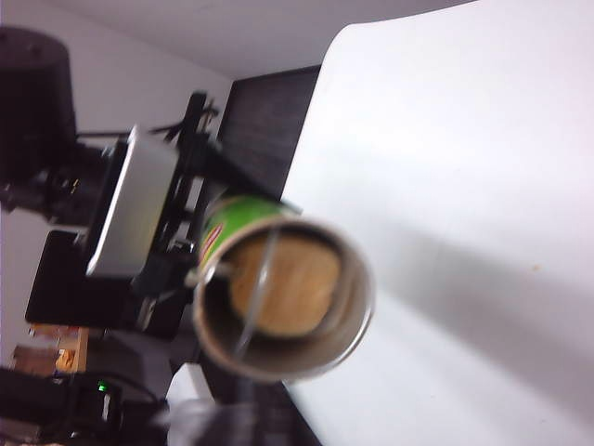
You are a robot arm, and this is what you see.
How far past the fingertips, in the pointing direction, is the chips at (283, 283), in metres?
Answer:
0.074
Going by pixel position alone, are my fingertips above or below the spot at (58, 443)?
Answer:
Above.
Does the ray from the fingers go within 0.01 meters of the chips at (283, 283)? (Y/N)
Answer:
N.
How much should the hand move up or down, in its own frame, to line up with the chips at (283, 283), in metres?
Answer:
down 0.032
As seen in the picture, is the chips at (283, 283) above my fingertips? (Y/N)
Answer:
Y.
